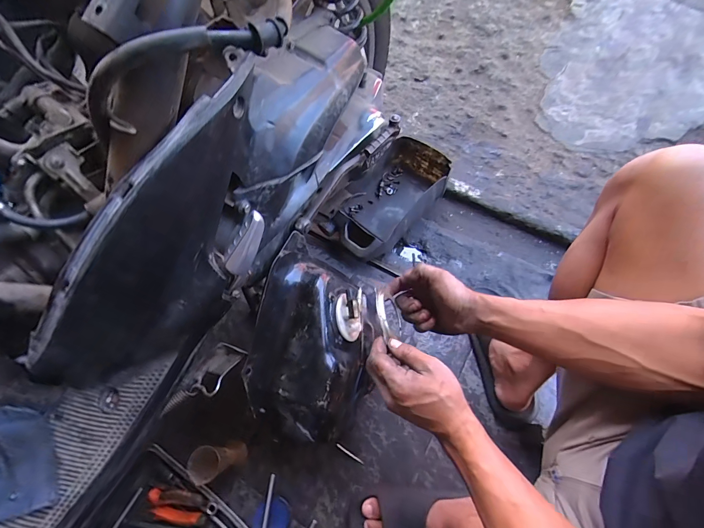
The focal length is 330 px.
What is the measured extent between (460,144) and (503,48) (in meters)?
0.438

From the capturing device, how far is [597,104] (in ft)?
3.215

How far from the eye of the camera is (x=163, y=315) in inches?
14.79

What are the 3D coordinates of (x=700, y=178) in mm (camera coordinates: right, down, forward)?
(377, -92, 360)

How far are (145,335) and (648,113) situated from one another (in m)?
1.335

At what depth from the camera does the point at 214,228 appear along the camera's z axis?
1.127ft

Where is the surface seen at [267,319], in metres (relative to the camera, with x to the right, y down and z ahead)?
(-0.118, 0.078, 0.468)

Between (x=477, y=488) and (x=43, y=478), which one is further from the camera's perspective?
(x=43, y=478)

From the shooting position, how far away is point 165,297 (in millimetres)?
355

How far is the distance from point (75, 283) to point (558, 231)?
3.031 feet

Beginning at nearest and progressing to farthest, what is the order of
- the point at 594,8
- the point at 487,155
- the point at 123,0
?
the point at 123,0 → the point at 487,155 → the point at 594,8

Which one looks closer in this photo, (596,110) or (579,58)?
(596,110)

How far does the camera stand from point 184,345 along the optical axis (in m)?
0.392

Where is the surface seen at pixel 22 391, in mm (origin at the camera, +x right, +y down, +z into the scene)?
(-446, 172, 451)

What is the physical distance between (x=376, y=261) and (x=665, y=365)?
1.804ft

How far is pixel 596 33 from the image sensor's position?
110.7cm

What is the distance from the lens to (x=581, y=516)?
14.79 inches

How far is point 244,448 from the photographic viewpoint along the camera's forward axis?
649 mm

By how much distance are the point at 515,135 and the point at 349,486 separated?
0.977 meters

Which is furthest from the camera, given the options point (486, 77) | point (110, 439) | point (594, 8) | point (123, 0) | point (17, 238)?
point (594, 8)

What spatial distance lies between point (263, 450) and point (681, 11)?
6.021 ft

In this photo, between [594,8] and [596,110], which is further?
[594,8]

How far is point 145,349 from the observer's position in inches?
15.33
